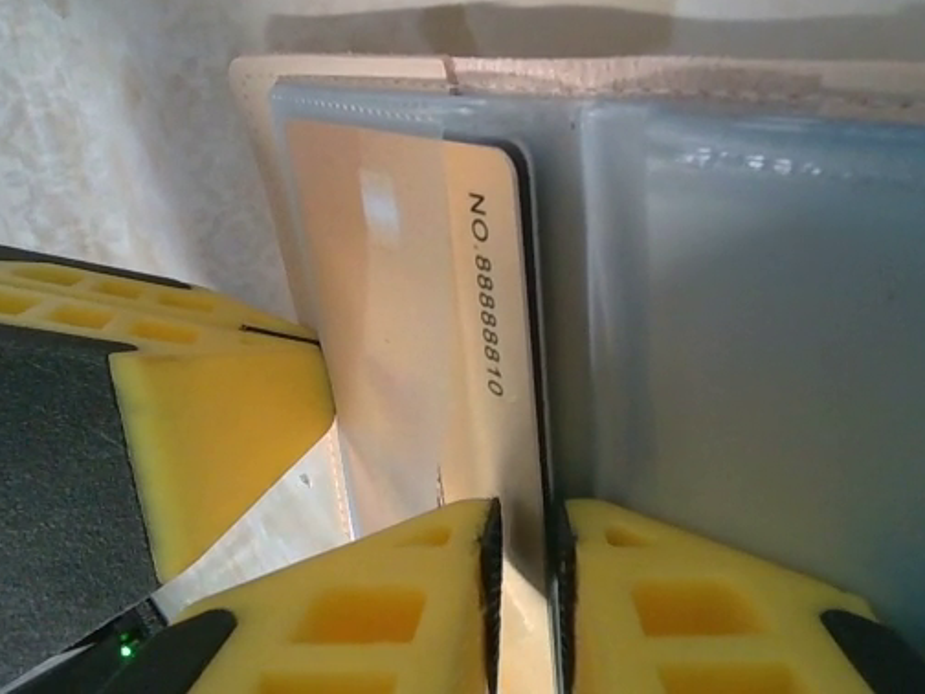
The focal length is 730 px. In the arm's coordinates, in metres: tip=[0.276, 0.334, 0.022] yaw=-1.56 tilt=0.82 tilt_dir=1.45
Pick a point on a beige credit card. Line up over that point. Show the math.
Beige credit card: at (489, 309)
Going straight down, the gripper lands at: (530, 534)
Gap right in the image: about -0.007 m
Gap up in the image: about 0.030 m
Image right, in the arm's axes = (cos(yaw), sin(yaw)) = (cos(-1.56), sin(-1.56)) = (0.011, -1.000)
Image up, in the arm's axes = (-sin(yaw), cos(yaw)) = (1.000, 0.011)
Move = gap right * image right + gap up * image up = -0.007 * (0.011, -1.000) + 0.030 * (1.000, 0.011) = (0.030, 0.007) m
Target = tip + move = (0.276, 0.334) + (0.030, 0.007) = (0.306, 0.341) m
Length of the move = sqrt(0.030^2 + 0.007^2) = 0.031 m
Already lined up (within 0.02 m)? 0.031 >= 0.02, so no
